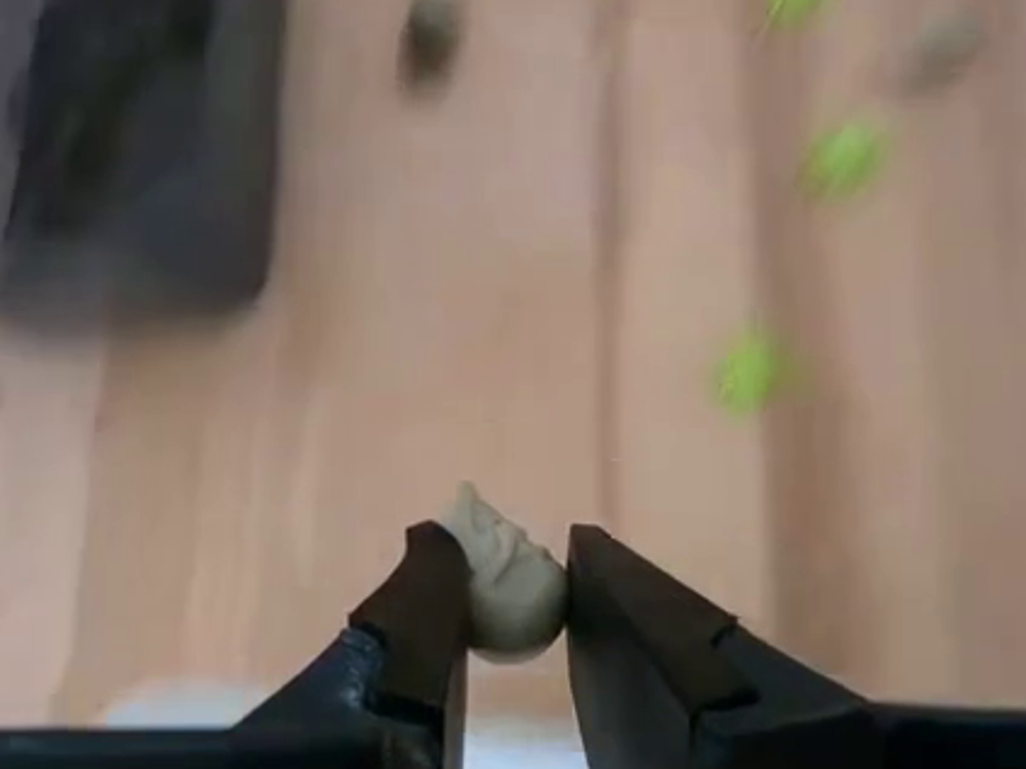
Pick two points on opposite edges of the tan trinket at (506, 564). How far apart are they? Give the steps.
True size ≈ 2.0 cm
Edges: (490, 505), (532, 657)
Size in pixels = √((532 − 490)² + (657 − 505)²) = 158 px
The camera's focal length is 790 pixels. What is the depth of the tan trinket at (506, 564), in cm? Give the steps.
Distance = focal length × true size / size in pixels = 790 × 2.0 / 158 = 10.0 cm
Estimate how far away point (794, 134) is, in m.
0.253
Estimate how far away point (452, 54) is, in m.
0.292
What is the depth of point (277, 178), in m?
0.302
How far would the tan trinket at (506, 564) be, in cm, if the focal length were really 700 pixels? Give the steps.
Distance = focal length × true size / size in pixels = 700 × 2.0 / 158 = 8.9 cm
